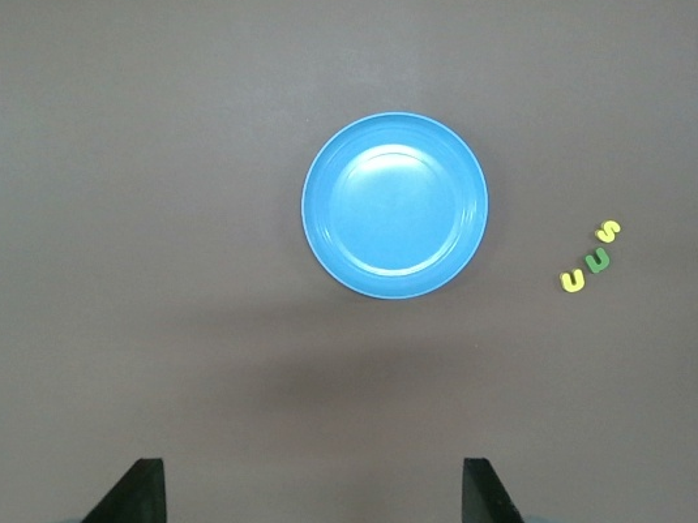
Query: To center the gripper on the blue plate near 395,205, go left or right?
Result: Right
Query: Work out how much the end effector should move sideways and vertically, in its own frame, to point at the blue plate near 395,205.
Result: 0.063 metres to the right / 0.107 metres up
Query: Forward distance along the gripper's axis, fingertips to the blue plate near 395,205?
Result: 0.401 metres
